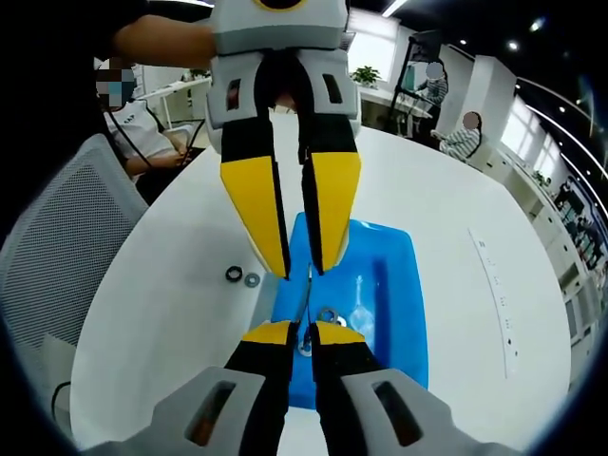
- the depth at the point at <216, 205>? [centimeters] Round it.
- about 27cm
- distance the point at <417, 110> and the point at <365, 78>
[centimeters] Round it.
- about 118cm
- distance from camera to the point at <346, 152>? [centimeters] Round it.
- about 8cm
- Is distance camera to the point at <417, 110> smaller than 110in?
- yes
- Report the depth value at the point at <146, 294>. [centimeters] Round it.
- about 16cm
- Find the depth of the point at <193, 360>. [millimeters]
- about 133mm
